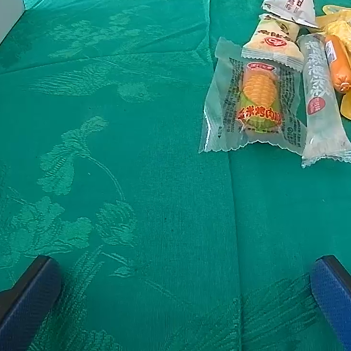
Operator: Is the camera closer to the green bedspread located at <132, 179> than to the point at <342, 289>?
Robot: nope
Operator: Need depth of the point at <185, 152> from the camera. Give it in centimetres.
Robot: 14.9 centimeters
Operator: Give me the range from the camera to the point at <277, 111>. Give it in centimetres.
Robot: 14.3 centimeters
Operator: How far away does the point at <39, 227> sit from the point where this was shot in centimetres?
Robot: 12.4 centimeters
Operator: Quick one: depth of the point at <262, 116> in centimetres?
Robot: 14.0 centimeters
Operator: Find the distance between the point at <260, 225> and the camera. Give it in centimetres.
Robot: 12.2 centimeters
Operator: Depth to the point at <331, 178>, please. Give it in centimetres.
Robot: 13.5 centimeters
Operator: Between the point at <39, 227> and the green bedspread located at <132, 179>, how far is it in centimetres?
Robot: 5.0 centimeters
